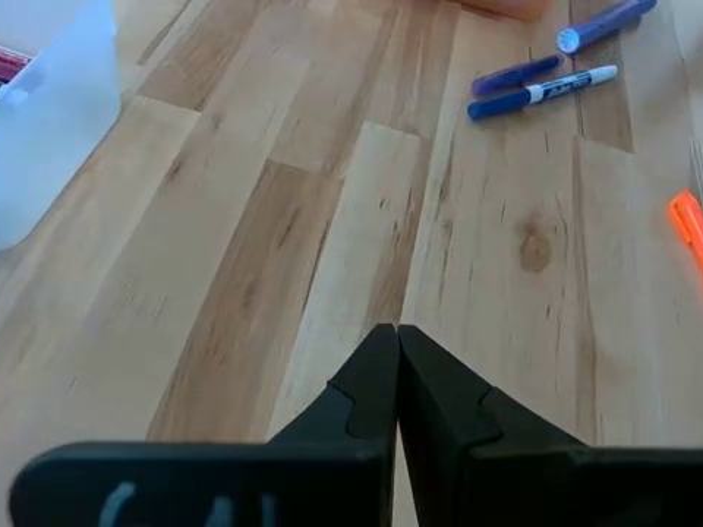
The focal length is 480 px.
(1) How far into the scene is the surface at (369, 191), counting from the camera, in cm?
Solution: approximately 25.9 centimetres
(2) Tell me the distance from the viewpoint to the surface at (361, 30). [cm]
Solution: approximately 32.8 centimetres
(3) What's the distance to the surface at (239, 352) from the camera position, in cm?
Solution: approximately 20.4 centimetres
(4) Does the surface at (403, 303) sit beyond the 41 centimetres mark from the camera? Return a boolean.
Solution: false
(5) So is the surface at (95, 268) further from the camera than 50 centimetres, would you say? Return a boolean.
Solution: false
